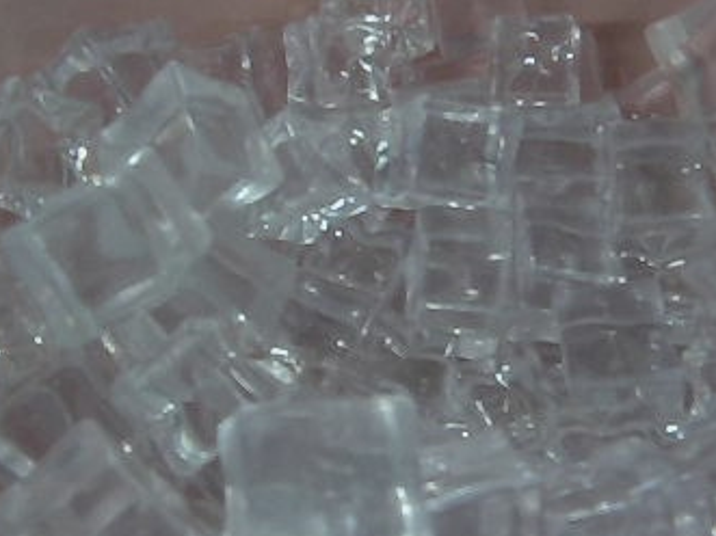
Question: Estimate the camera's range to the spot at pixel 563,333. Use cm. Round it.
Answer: around 19 cm

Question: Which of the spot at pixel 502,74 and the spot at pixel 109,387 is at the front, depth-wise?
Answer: the spot at pixel 109,387

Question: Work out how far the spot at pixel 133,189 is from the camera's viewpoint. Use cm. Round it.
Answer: around 17 cm

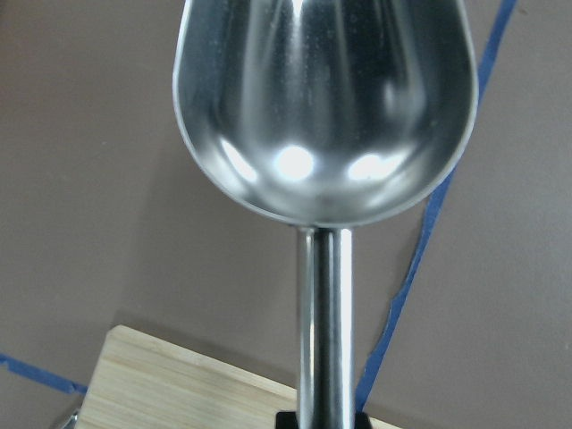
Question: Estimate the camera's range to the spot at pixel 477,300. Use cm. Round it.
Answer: around 29 cm

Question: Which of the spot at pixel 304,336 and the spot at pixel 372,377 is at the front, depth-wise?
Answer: the spot at pixel 304,336

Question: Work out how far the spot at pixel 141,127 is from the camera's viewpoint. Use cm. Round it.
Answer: around 29 cm

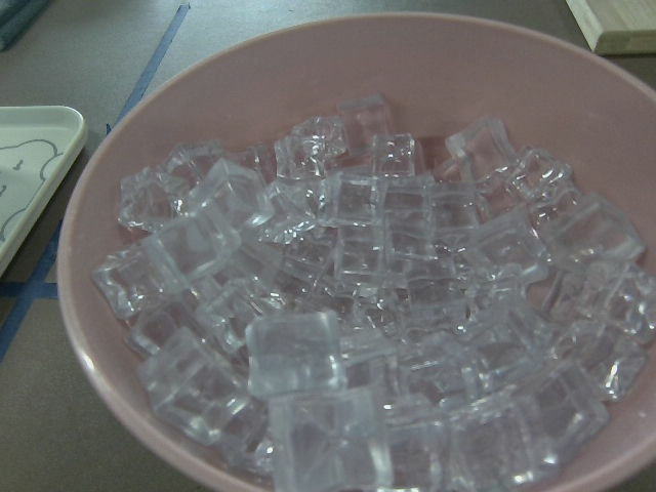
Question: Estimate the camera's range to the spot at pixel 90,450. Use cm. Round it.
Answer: around 20 cm

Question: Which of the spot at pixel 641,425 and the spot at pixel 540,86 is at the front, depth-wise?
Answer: the spot at pixel 641,425

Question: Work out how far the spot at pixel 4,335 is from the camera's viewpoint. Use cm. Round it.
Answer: around 24 cm

